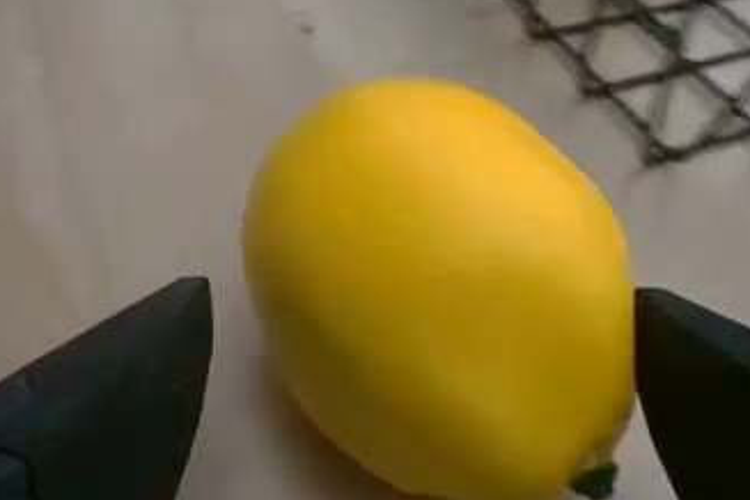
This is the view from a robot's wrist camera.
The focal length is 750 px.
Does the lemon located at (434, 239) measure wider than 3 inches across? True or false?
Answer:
false
